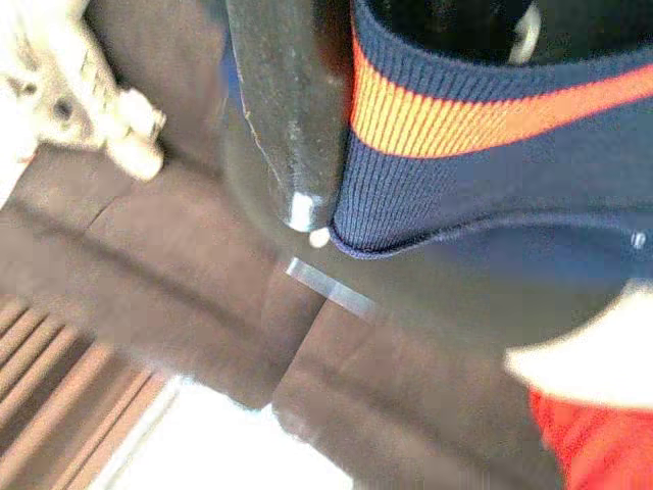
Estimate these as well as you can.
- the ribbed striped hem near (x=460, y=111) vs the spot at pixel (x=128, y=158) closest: ribbed striped hem near (x=460, y=111)
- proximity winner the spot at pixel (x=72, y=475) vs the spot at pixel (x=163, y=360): spot at pixel (x=163, y=360)
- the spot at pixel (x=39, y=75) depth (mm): 619
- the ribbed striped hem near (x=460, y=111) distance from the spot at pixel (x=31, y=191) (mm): 1124
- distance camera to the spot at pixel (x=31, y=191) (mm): 930
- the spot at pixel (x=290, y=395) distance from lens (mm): 923
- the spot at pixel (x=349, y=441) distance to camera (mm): 888
